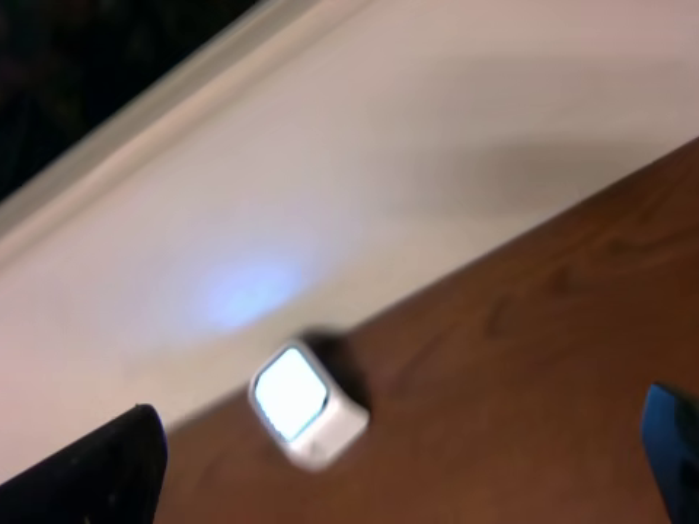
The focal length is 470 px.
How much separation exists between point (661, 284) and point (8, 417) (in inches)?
31.63

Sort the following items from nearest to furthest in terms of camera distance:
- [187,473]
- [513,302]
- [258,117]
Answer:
[258,117], [513,302], [187,473]

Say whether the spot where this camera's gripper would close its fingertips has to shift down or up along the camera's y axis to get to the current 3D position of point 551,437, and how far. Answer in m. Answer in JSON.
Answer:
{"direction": "down", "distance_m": 0.144}

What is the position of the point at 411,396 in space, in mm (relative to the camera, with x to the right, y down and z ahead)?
(75, 162, 564)

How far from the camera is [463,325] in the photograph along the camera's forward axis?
1.867ft

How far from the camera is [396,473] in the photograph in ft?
1.743

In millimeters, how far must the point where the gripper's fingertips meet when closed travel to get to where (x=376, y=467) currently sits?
497

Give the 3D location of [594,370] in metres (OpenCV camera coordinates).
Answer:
(0.254, 0.112, 0.468)

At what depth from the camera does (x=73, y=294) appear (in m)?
0.500

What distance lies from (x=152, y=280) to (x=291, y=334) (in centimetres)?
19.6

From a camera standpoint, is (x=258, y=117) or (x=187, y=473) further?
(x=187, y=473)

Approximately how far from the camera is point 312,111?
1.308ft

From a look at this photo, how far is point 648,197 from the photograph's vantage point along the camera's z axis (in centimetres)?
51.7

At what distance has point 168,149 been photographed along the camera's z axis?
40.3 cm

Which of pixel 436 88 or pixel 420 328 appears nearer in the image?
pixel 436 88

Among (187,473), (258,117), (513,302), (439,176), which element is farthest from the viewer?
(187,473)

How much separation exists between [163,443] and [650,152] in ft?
1.943

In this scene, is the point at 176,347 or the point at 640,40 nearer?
the point at 640,40

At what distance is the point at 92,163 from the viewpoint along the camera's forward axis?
16.43 inches

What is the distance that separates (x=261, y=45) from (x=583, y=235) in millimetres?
409

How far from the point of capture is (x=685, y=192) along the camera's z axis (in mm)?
498

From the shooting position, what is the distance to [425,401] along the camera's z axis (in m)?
0.551

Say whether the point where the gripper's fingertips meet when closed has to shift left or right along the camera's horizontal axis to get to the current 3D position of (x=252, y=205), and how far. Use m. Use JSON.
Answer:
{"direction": "left", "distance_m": 0.099}

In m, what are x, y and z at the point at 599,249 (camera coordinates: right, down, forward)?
(0.289, -0.014, 0.522)

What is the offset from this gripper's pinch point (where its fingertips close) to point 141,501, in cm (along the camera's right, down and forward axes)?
(-4.6, 0.9, -0.5)

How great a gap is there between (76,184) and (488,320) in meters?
0.443

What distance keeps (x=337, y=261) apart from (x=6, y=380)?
1.360ft
